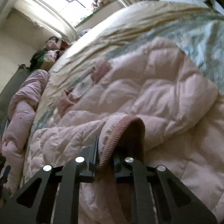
How far is the spot at (93, 80) beyond the darker pink ribbed sleeve cuff at (122, 130) as seen from the camera?
A) 37 millimeters
B) 67 millimeters
C) 223 millimeters
D) 122 millimeters
C
Could you figure out which of the spot at (134, 143) and the spot at (46, 108) is farther away?
A) the spot at (46, 108)
B) the spot at (134, 143)
A
what depth is the spot at (69, 72) at
A) 386 millimeters
B) 606 millimeters
C) 246 millimeters
D) 157 millimeters
B
Let me know the depth of the spot at (139, 156).
A) 56 millimeters
B) 117 millimeters
B
